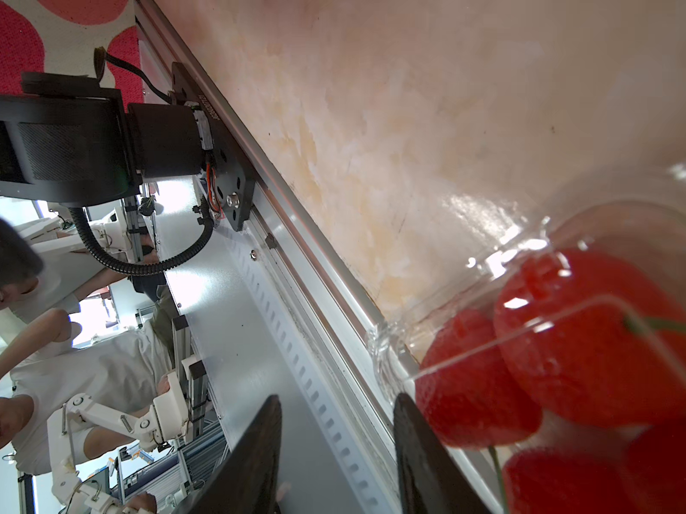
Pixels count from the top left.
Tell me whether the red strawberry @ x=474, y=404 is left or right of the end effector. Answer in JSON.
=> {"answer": "right"}
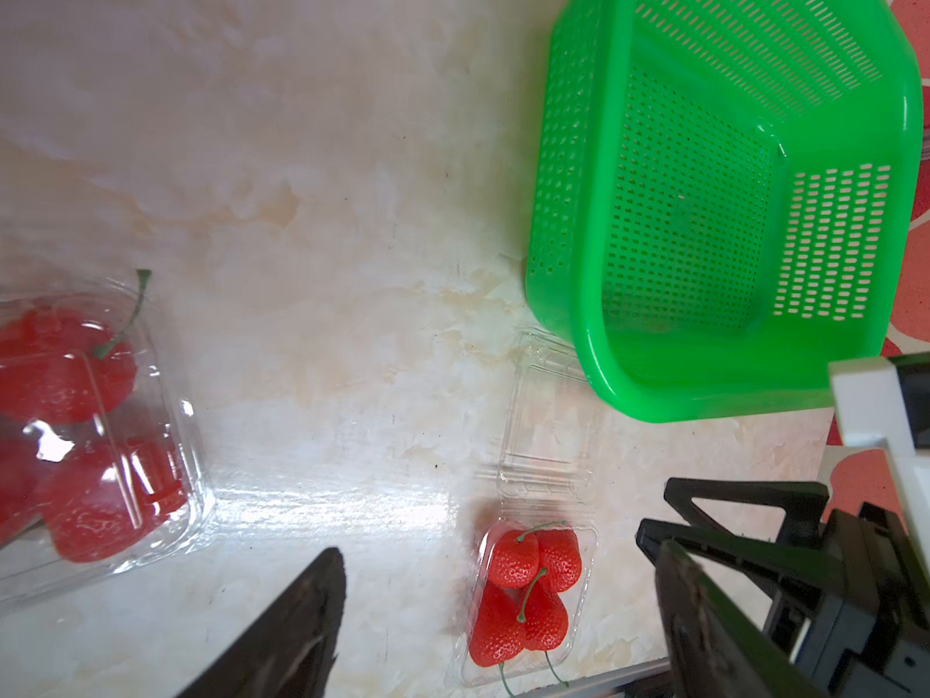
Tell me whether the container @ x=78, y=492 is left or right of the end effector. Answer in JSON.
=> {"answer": "left"}
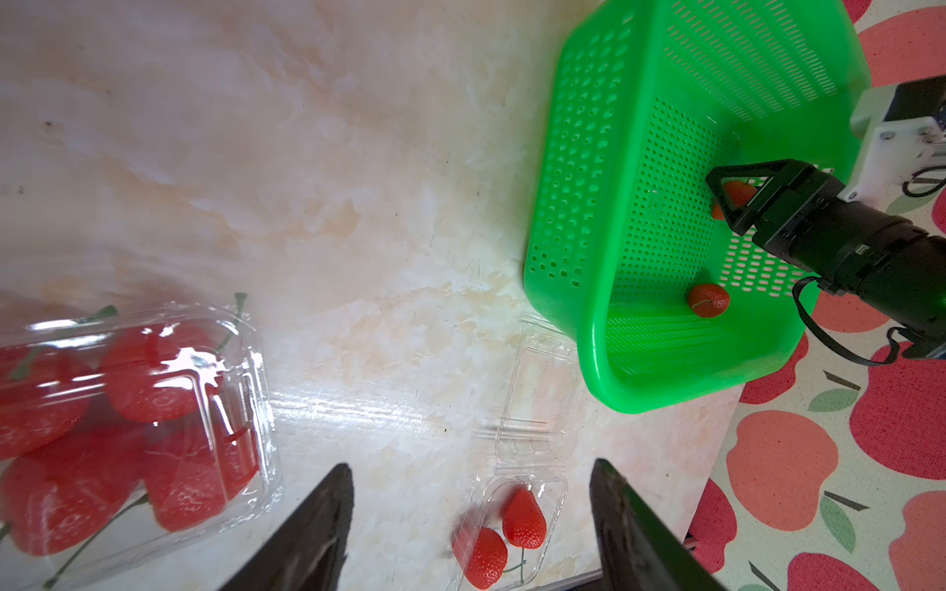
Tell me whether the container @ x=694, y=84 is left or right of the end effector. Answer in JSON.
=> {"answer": "right"}
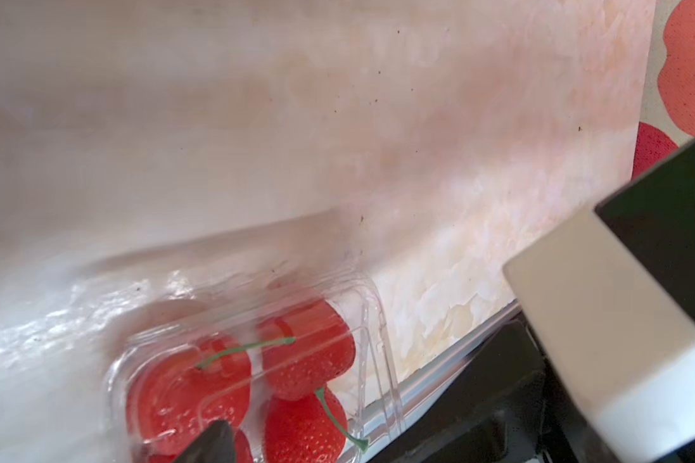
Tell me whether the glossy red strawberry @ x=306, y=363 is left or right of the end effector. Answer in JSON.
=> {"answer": "left"}
